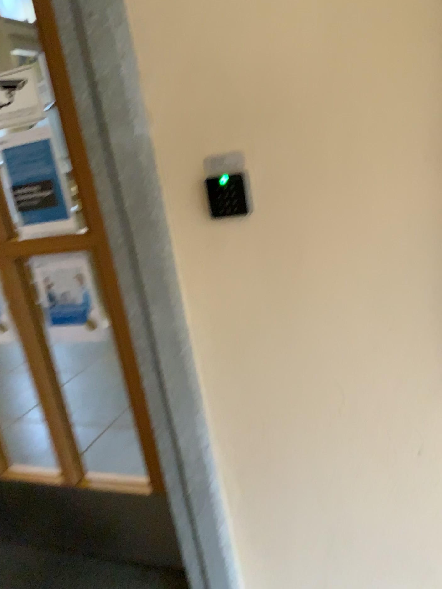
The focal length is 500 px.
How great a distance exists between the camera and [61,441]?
5.73 feet

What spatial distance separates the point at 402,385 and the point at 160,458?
60 centimetres

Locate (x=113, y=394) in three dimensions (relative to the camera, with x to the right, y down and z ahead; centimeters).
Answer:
(-69, 64, 321)

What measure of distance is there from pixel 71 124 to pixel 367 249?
0.71 metres

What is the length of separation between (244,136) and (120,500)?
1331 millimetres

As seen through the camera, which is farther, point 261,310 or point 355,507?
point 355,507

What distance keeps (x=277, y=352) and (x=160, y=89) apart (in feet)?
1.96

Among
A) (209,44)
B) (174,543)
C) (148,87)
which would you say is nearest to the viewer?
(209,44)

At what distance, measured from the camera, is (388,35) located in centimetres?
84

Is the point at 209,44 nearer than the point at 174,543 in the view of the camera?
Yes

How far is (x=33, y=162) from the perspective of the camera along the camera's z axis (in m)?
1.47

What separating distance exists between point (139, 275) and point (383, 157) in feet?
1.82

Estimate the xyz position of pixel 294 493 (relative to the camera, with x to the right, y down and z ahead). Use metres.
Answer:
(0.17, 0.47, 1.19)

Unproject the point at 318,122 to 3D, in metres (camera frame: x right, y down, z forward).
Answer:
(0.18, -0.32, 0.92)

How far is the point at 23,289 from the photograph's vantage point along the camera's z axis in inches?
65.5

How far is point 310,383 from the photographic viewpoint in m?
1.09

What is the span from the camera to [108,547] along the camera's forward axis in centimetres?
187

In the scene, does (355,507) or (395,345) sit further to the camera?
(355,507)

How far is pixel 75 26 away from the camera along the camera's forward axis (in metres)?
0.98

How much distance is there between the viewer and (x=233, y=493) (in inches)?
48.9

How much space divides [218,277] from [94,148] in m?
0.38

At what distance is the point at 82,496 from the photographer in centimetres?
181

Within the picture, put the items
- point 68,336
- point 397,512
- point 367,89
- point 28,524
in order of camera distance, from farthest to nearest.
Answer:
1. point 28,524
2. point 68,336
3. point 397,512
4. point 367,89
